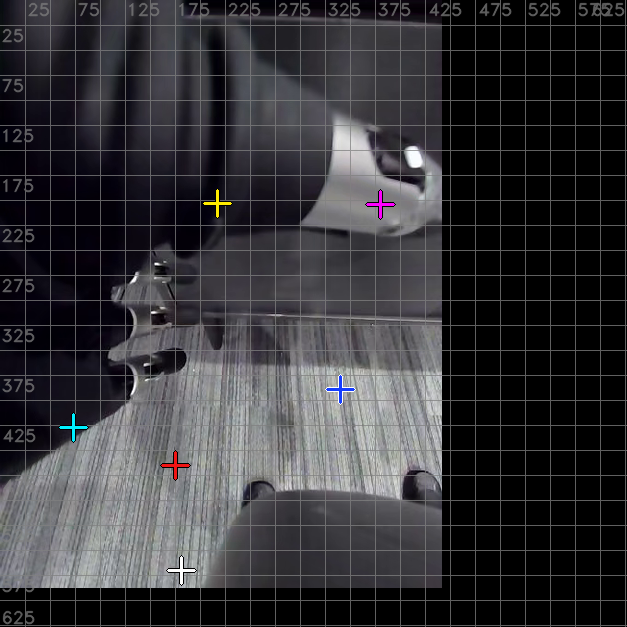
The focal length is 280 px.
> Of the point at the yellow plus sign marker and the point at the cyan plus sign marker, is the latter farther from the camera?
yes
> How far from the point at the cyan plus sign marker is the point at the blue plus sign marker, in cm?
60.1 cm
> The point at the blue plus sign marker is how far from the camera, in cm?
59.2 cm
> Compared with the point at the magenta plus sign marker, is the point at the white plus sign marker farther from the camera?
yes
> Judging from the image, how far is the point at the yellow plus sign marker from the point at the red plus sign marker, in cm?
59.2 cm
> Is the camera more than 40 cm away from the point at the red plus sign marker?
yes
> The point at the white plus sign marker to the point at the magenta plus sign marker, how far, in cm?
63.6 cm
